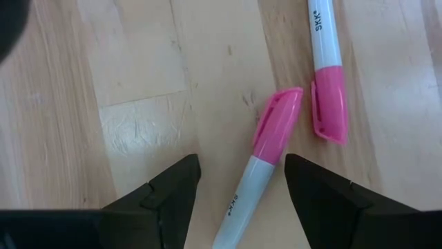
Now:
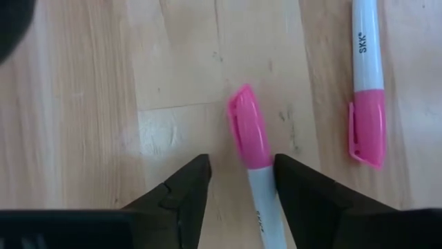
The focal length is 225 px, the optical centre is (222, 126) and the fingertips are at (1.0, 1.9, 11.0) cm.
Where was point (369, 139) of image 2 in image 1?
[332, 116]
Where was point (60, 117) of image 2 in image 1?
[19, 122]
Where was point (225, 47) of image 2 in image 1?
[183, 35]
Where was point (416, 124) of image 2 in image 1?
[377, 98]
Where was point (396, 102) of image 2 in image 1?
[356, 77]
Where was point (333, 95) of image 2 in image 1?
[295, 74]
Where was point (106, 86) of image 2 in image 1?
[65, 87]
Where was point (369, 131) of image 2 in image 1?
[331, 108]
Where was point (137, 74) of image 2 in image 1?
[95, 71]
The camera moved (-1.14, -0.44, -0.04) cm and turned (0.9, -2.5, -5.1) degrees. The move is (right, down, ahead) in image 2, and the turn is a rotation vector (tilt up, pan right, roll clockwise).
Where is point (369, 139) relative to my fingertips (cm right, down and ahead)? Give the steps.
Same point in image 1: (332, 116)
Lens distortion: small
Corrected for the turn = (332, 116) rotated by (-0.9, 2.5, 5.1) degrees = (345, 130)
Shift in x = 345 - 369 = -24 px
Pixels from centre = 345 - 222 = 123 px
Depth = (focal length * move right - pixels from centre * move ahead) / shift = (225 * (-1.14) - 123 * (-0.04)) / (-24) = (-256.5 - (-4.92)) / (-24) = -251.58 / (-24) = 10.5 cm
Right of the camera = (x - centre x) * depth / focal length = (369 - 222) * 10.5 / 225 = 6.9 cm
Down from the camera = (y - centre y) * depth / focal length = (139 - 126) * 10.5 / 225 = 0.6 cm
From the fingertips = (right, down, depth) - fingertips = (6.9, 0.6, 10.5) - (1.0, 1.9, 11.0) = (5.9, -1.3, -0.5) cm
Is that point where the fingertips would close? no
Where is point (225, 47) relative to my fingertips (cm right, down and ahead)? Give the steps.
Same point in image 1: (183, 35)
Lens distortion: small
Corrected for the turn = (183, 35) rotated by (-0.9, 2.5, 5.1) degrees = (201, 37)
Shift in x = 201 - 225 = -24 px
Pixels from centre = 201 - 222 = -21 px
Depth = (focal length * move right - pixels from centre * move ahead) / shift = (225 * (-1.14) - (-21) * (-0.04)) / (-24) = (-256.5 - 0.84) / (-24) = -257.34 / (-24) = 10.7 cm
Right of the camera = (x - centre x) * depth / focal length = (225 - 222) * 10.7 / 225 = 0.1 cm
Down from the camera = (y - centre y) * depth / focal length = (47 - 126) * 10.7 / 225 = -3.8 cm
From the fingertips = (right, down, depth) - fingertips = (0.1, -3.8, 10.7) - (1.0, 1.9, 11.0) = (-0.9, -5.7, -0.3) cm
Is that point where the fingertips would close? no
